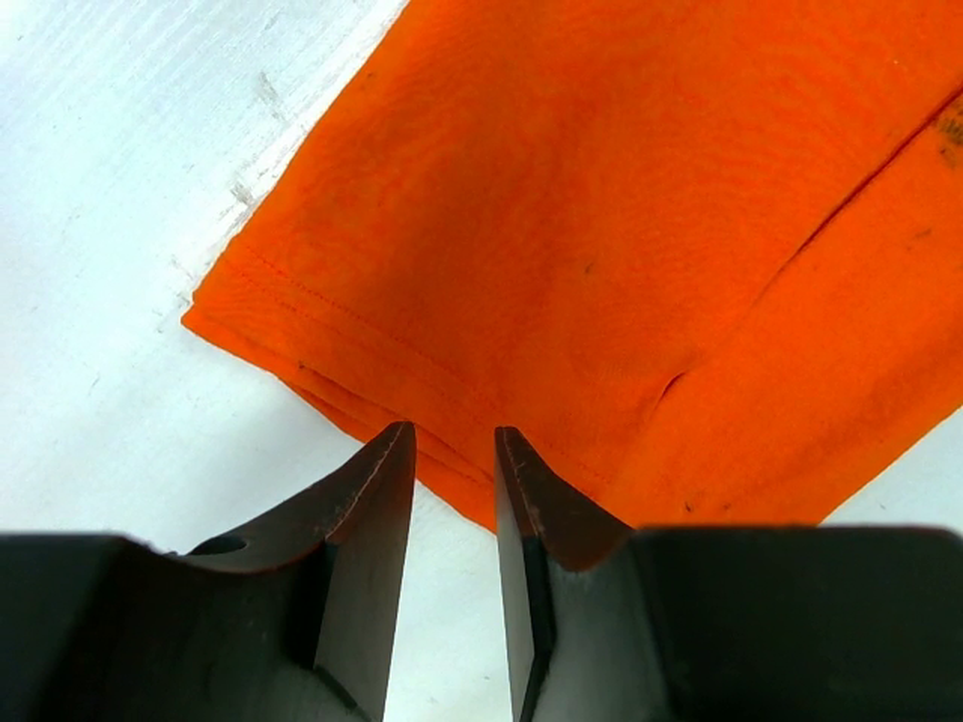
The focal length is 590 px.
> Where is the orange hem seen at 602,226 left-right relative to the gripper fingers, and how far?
42 mm to the right.
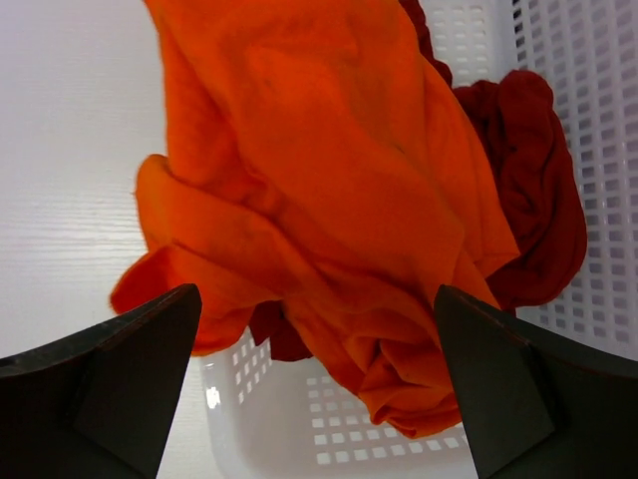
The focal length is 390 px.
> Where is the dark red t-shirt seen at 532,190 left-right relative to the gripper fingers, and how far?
140 mm to the right.
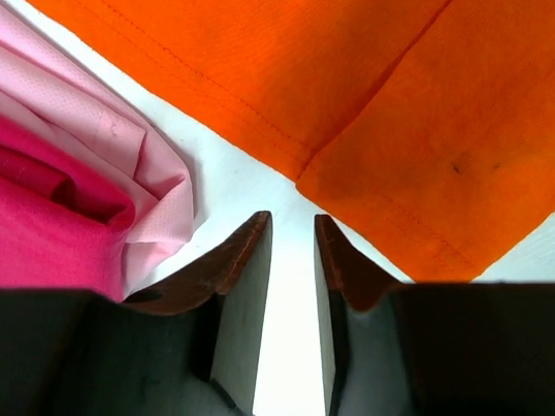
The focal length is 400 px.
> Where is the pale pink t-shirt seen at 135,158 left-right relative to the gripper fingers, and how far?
70 mm to the left.
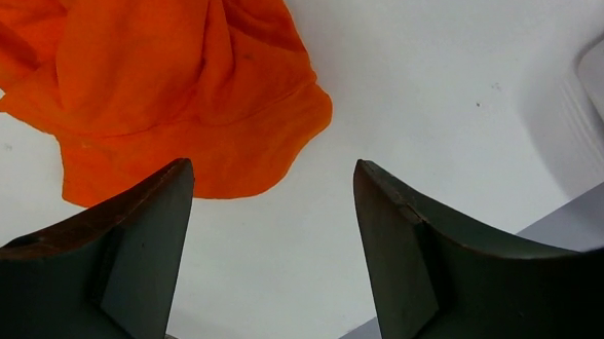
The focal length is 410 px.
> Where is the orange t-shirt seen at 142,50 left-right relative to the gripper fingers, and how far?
58 mm to the left.
